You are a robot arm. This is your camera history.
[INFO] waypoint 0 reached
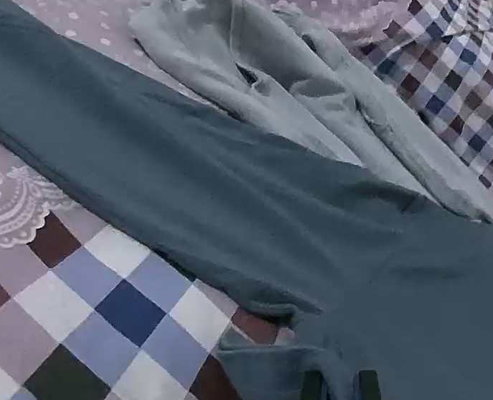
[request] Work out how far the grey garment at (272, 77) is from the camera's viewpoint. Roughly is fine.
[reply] 39 cm
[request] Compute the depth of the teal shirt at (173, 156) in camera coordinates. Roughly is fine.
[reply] 26 cm
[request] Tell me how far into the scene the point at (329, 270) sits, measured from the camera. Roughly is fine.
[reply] 26 cm
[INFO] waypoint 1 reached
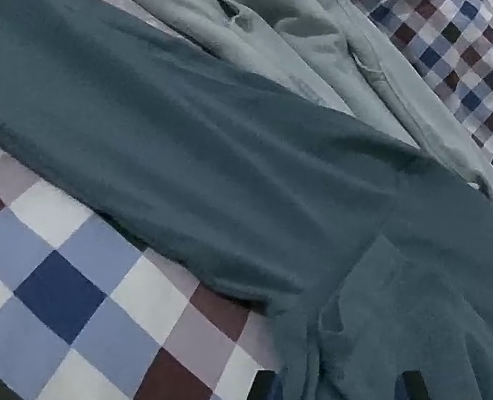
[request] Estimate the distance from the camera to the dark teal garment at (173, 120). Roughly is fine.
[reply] 21 cm
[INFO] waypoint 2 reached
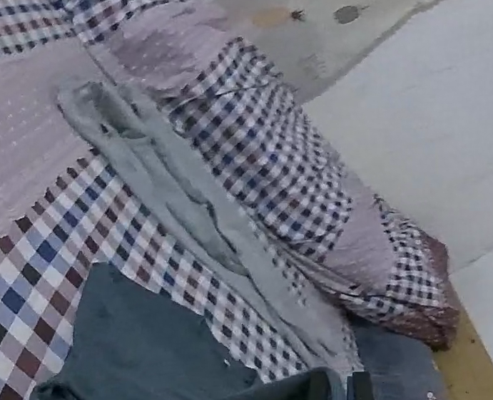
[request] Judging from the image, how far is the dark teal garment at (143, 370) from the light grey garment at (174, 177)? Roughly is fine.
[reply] 48 cm
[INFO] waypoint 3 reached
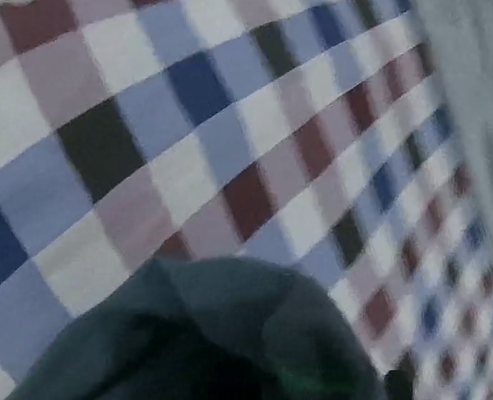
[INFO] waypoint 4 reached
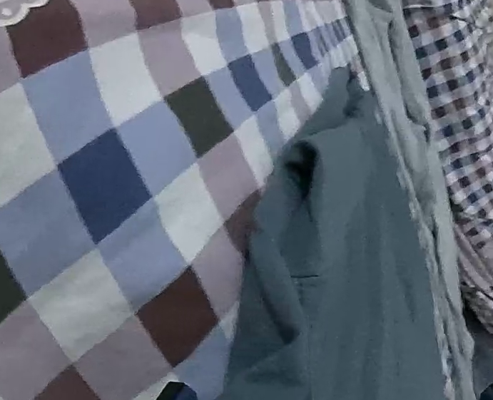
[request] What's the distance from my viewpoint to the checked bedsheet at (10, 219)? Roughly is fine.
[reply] 10 cm
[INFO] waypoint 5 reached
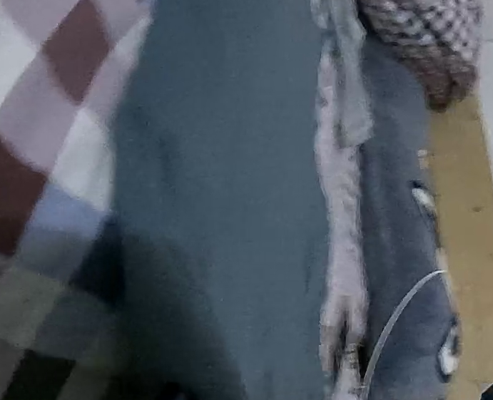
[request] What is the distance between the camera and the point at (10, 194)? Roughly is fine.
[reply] 11 cm
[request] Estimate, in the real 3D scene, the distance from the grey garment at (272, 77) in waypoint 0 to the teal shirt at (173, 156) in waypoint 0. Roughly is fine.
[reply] 17 cm
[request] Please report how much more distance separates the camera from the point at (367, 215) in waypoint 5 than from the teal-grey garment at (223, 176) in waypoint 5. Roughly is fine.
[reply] 69 cm
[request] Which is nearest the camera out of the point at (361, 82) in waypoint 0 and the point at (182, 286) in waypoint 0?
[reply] the point at (182, 286) in waypoint 0
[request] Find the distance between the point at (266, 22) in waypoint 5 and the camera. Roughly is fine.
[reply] 22 cm
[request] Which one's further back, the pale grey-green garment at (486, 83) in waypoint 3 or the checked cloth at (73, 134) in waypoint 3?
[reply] the pale grey-green garment
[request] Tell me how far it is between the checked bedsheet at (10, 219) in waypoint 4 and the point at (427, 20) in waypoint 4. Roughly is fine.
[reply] 88 cm
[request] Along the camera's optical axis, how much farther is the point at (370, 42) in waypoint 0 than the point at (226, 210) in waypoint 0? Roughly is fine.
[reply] 32 cm
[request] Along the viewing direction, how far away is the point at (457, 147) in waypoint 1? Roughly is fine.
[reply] 39 cm
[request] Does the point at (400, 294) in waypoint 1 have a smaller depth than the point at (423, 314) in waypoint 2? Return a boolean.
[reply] true
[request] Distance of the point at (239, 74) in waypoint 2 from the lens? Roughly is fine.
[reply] 117 cm
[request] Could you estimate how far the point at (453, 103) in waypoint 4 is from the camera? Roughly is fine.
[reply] 86 cm
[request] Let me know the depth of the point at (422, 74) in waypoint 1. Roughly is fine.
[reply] 57 cm
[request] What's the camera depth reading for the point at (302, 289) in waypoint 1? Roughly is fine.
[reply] 19 cm
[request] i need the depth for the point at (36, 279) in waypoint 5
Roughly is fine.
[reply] 12 cm
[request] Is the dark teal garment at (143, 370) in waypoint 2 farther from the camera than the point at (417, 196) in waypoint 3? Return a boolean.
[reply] true
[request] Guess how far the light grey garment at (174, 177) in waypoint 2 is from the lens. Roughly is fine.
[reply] 93 cm
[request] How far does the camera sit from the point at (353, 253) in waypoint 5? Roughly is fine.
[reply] 74 cm
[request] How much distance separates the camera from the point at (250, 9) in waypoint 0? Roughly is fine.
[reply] 37 cm
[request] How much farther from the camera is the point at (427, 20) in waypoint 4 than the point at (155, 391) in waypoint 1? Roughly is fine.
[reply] 66 cm
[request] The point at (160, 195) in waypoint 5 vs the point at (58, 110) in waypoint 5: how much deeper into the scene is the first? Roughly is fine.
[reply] 4 cm
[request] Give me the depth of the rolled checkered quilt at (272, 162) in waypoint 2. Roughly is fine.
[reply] 120 cm
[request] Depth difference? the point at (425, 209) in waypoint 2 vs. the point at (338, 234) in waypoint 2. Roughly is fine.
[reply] 46 cm
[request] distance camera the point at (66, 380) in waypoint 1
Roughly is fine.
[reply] 11 cm
